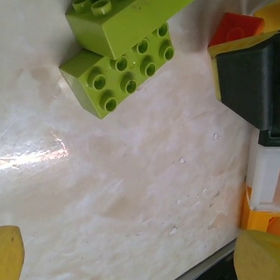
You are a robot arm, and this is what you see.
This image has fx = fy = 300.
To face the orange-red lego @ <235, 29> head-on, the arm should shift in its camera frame up.
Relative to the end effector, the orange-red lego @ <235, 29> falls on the right.
